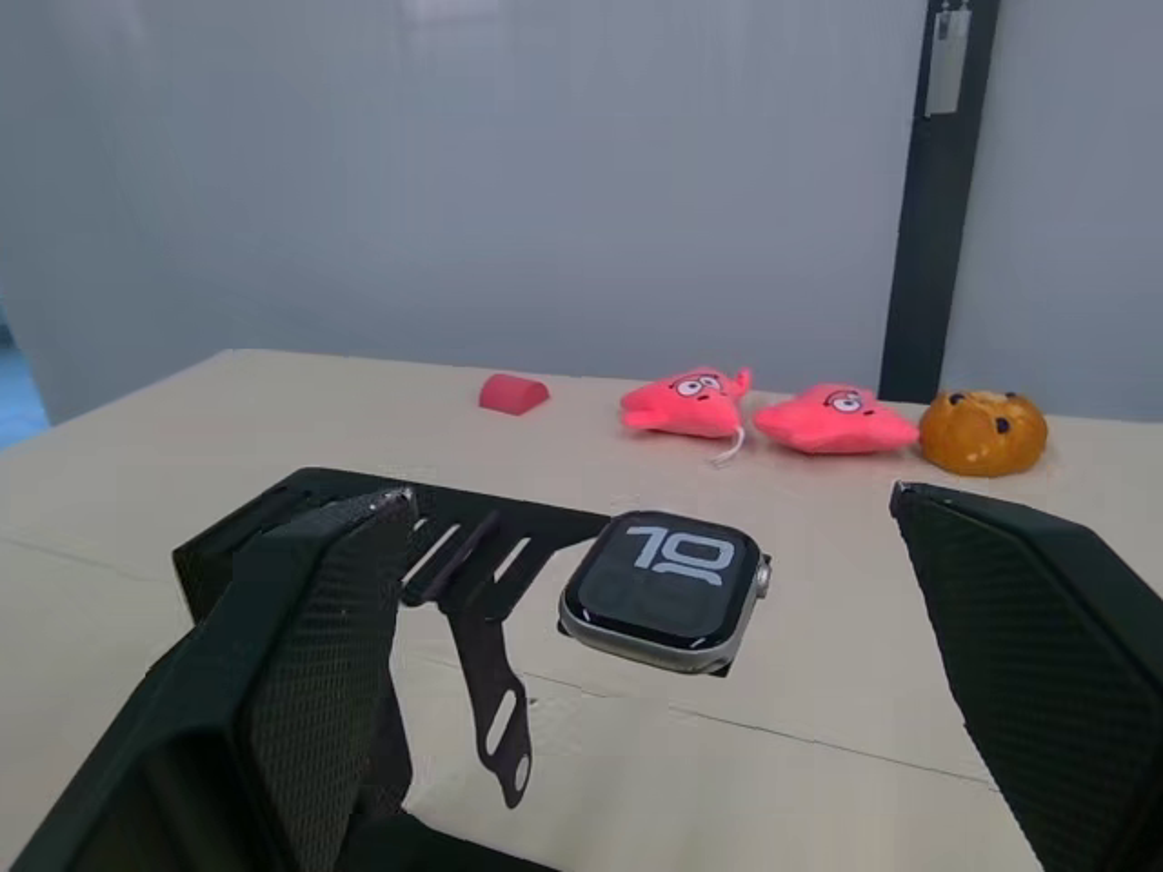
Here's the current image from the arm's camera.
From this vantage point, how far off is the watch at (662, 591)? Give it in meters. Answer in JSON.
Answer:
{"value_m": 0.139}
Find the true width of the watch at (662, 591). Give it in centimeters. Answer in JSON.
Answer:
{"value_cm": 3.5}
